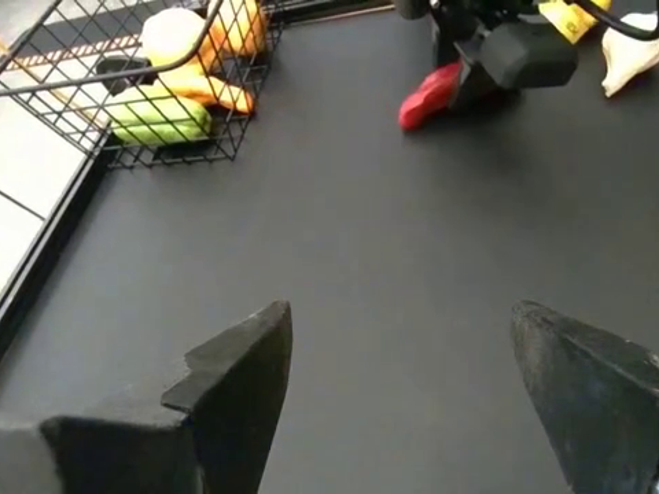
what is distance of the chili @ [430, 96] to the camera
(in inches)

15.1 in or so.

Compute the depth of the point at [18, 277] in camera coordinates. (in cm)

It's about 42.5 cm away.

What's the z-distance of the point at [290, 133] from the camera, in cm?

Approximately 45.2 cm.

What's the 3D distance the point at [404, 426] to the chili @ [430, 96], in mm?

That's roughly 272 mm.

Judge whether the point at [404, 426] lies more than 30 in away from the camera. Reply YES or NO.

NO.

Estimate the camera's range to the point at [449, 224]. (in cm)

Looks like 33.3 cm.

